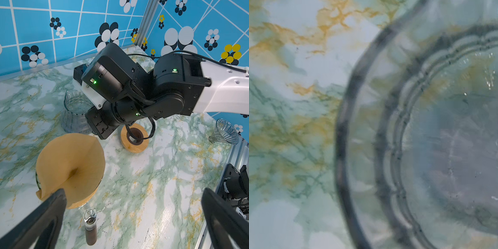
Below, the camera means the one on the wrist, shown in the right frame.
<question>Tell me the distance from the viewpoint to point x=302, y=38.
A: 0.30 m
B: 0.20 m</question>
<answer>B</answer>
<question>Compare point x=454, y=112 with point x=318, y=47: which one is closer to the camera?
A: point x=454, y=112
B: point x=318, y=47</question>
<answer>A</answer>
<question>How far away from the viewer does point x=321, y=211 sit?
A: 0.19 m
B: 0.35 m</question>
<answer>A</answer>
